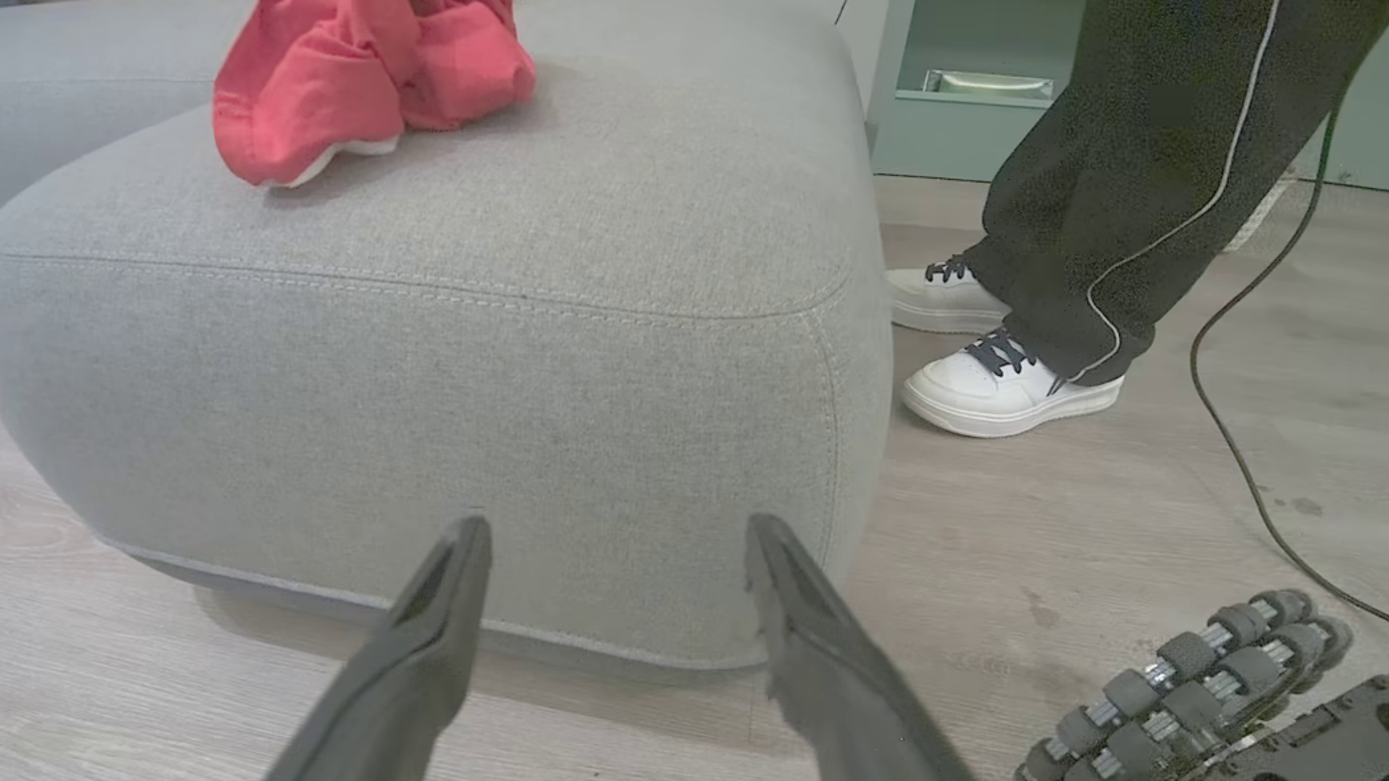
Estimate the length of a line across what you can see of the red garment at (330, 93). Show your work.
Physical size ≈ 16.1 cm
Edges: (213, 93), (531, 93)
Apparent size = 531 - 213 = 318 px
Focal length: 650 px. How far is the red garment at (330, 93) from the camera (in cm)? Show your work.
Distance from the camera = focal length × physical size / apparent size = 650 × 16.1 / 318 = 32.9 cm
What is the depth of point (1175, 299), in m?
0.665
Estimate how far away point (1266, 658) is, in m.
0.308
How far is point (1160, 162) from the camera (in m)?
0.569
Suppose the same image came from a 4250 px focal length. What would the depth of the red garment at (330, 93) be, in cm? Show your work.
Distance from the camera = focal length × physical size / apparent size = 4250 × 16.1 / 318 = 215.2 cm
